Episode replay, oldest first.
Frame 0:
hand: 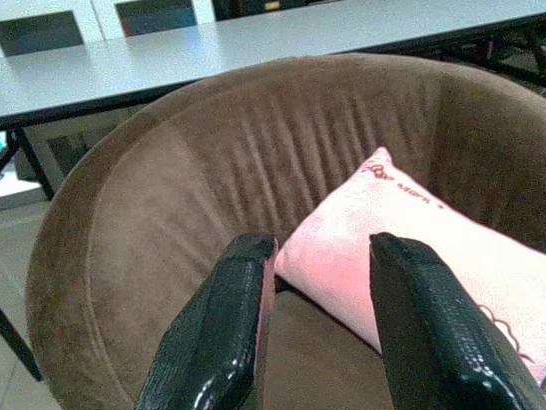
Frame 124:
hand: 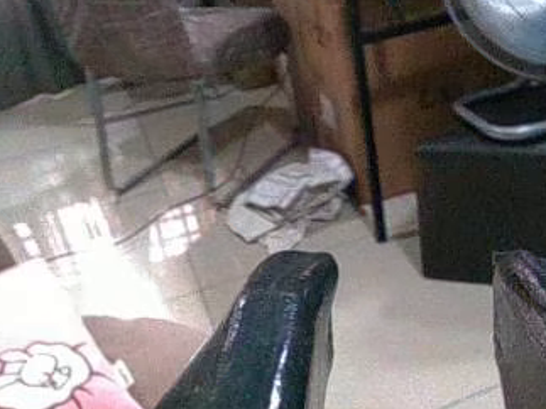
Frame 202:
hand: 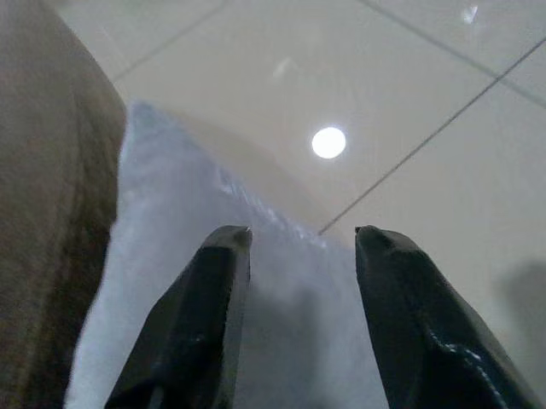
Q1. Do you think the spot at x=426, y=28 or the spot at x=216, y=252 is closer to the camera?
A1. spot at x=216, y=252

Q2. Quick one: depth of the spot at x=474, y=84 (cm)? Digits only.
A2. 57.0

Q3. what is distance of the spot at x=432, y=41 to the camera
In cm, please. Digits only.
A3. 61.2

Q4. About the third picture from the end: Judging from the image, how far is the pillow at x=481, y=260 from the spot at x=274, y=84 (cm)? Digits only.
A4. 42.4

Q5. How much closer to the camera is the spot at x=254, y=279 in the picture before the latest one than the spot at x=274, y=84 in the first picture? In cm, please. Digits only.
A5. 60.0

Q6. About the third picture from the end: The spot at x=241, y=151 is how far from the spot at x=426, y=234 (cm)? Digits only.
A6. 31.1

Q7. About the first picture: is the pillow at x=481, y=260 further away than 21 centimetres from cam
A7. yep

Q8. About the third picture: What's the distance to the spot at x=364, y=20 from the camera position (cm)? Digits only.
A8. 65.0

